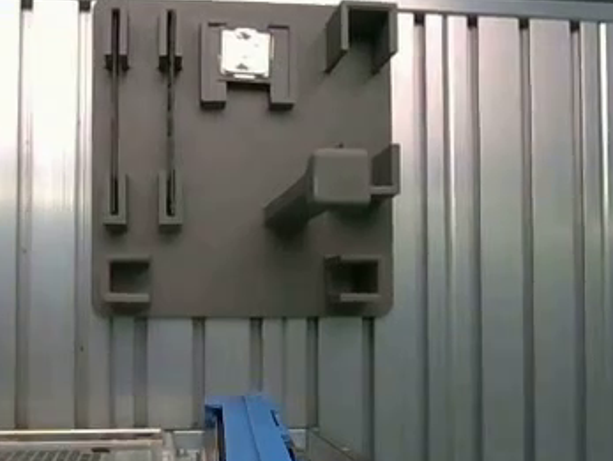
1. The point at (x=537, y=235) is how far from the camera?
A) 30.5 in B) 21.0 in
B) 21.0 in
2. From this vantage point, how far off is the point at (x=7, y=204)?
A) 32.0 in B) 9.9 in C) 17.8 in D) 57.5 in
C) 17.8 in
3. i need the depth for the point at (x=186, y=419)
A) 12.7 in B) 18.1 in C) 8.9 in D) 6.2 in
B) 18.1 in
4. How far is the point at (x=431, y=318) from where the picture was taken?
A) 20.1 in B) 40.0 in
A) 20.1 in
